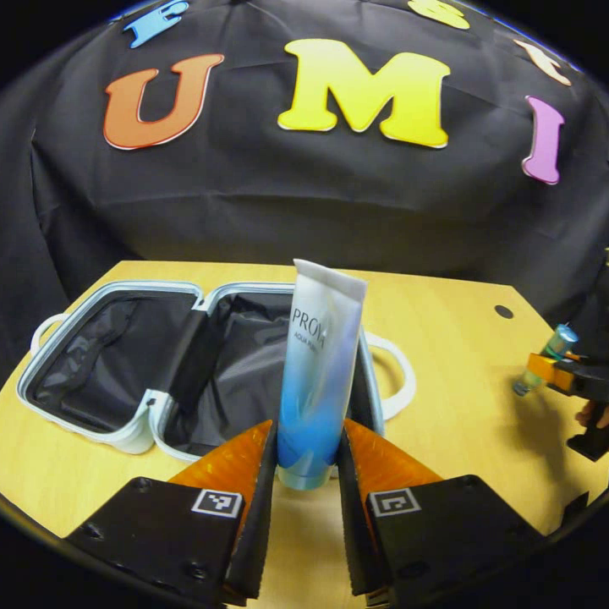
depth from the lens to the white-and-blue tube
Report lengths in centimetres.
around 10.8 cm
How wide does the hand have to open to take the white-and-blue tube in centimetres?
around 3.1 cm
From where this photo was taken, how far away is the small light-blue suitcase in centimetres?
around 20.4 cm
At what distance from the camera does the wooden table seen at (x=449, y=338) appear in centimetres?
around 43.9 cm
